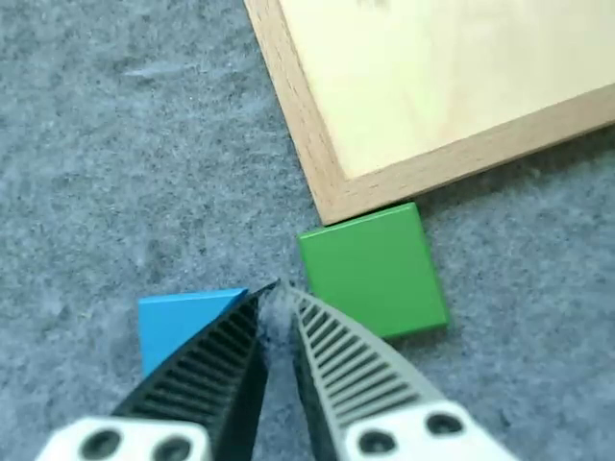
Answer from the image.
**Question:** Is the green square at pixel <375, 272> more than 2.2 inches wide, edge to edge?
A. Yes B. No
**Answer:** B

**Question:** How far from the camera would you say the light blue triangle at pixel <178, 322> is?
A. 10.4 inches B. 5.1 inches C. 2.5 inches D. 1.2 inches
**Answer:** B

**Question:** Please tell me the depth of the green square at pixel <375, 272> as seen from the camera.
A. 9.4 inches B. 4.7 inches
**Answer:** B

